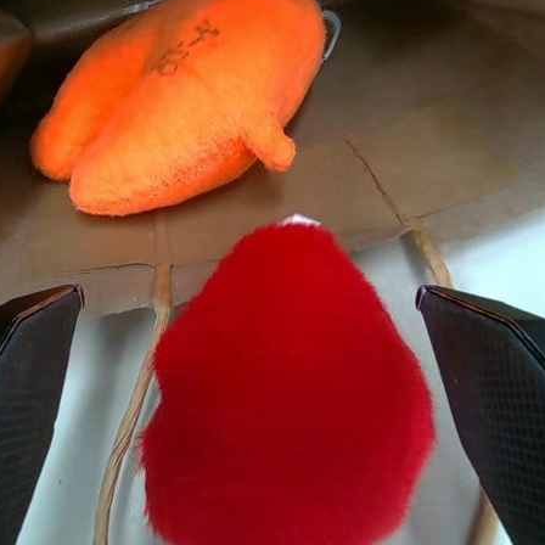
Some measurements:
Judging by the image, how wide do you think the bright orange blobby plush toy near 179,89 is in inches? 4.3
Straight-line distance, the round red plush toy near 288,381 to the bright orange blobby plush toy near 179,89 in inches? 3.7
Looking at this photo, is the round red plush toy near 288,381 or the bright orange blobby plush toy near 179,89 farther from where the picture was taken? bright orange blobby plush toy
